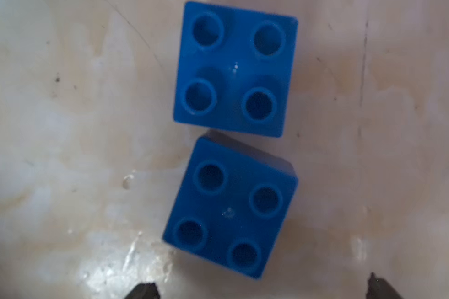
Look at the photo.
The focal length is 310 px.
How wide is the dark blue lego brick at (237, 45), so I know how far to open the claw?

Somewhere near 3.2 centimeters.

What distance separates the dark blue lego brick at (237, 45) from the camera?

It's 8.6 centimeters away.

